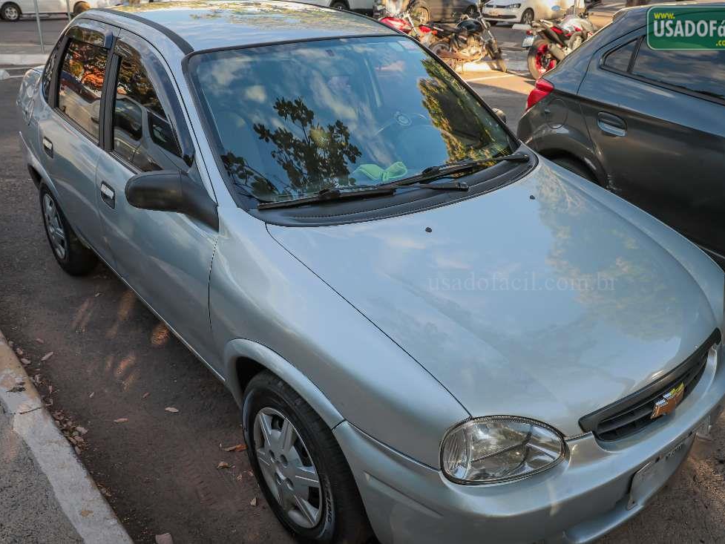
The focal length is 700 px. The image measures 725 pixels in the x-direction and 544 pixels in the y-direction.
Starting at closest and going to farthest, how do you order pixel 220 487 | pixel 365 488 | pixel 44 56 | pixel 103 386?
pixel 365 488 < pixel 220 487 < pixel 103 386 < pixel 44 56

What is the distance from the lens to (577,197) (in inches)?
125

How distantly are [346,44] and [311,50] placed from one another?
0.23m

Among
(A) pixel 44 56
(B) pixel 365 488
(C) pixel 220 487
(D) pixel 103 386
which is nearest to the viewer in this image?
(B) pixel 365 488

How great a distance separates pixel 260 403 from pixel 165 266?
0.85 metres

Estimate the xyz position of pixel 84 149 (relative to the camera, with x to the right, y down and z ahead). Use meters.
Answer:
(-1.50, -0.66, 3.78)

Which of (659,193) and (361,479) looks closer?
(361,479)

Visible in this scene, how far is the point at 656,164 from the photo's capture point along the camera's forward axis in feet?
13.6

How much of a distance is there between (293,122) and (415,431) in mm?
1540

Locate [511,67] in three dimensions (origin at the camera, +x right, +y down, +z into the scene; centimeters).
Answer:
(294, -403, 1367)

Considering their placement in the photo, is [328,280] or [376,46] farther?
[376,46]

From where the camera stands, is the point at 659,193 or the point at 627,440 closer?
the point at 627,440

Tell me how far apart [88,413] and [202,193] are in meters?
1.46

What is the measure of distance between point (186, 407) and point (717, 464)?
2.53 meters

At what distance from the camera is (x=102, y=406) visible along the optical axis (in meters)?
3.56

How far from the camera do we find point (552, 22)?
1257cm

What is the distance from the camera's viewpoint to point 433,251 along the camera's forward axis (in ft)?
8.52

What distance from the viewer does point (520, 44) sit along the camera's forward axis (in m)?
16.8

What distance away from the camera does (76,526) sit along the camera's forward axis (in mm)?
2723

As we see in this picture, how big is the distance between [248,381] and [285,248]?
600mm

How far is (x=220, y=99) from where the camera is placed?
2.97 m

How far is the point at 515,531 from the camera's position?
2014mm

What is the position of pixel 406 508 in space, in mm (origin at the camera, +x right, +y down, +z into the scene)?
(131, 707, 2077)
